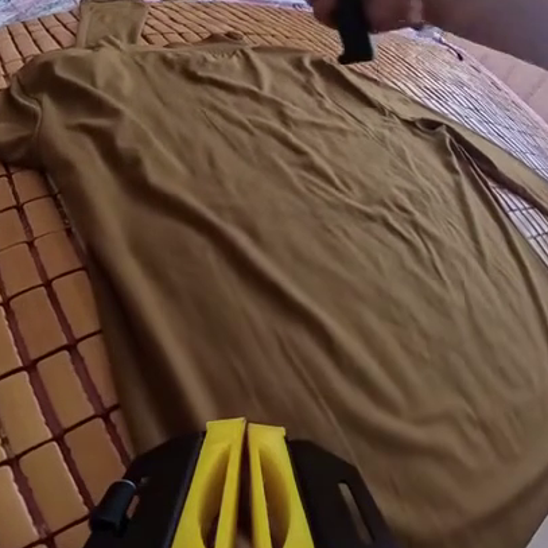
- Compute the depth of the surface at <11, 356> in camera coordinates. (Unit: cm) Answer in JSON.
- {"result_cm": 16.6}
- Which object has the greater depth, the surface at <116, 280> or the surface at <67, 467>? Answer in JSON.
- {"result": "surface at <116, 280>"}
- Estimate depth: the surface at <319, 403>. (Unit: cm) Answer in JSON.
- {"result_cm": 19.7}
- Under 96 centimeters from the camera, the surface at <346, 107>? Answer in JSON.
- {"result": true}
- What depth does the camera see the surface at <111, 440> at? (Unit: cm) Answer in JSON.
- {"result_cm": 15.6}
